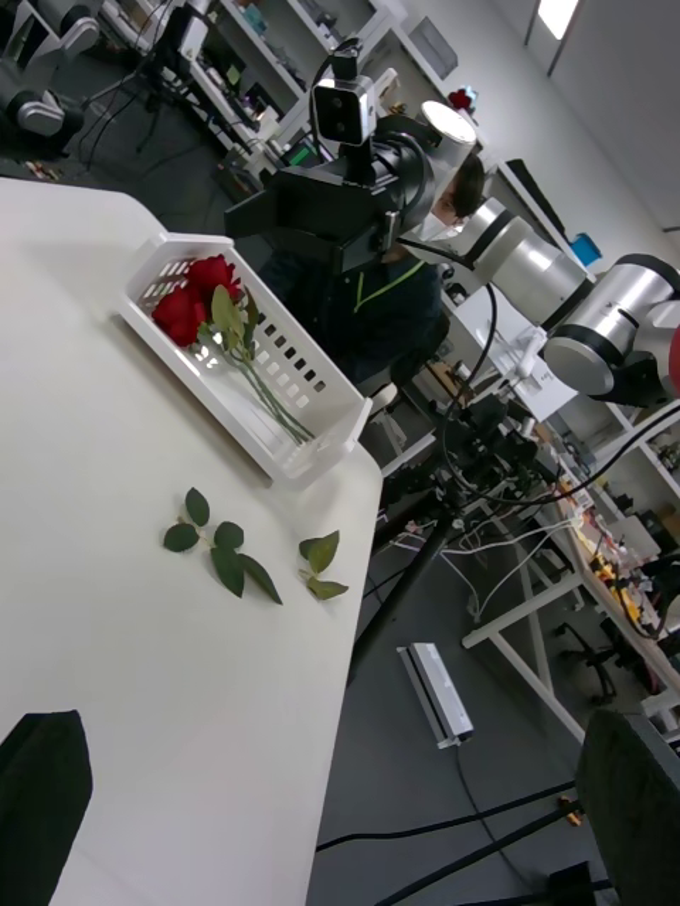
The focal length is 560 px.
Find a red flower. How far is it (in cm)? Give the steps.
Position in the image: (183, 313)
Endpoints: (165, 295), (197, 327)
Apparent span = sqrt((197 - 165)^2 + (327 - 295)^2) = 45 px
Actual span ≈ 6.0 cm
Depth = focal length * actual span / apparent span = 560 * 6.0 / 45 = 74.7 cm
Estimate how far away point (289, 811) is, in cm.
45.4
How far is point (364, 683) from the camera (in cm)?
199.6
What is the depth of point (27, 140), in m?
2.059
